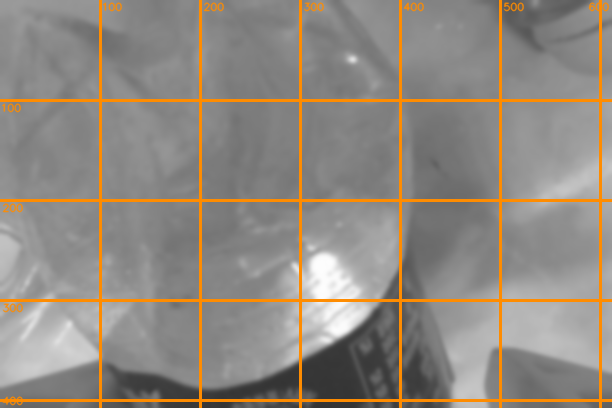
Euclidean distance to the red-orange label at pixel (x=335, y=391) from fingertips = 31 mm
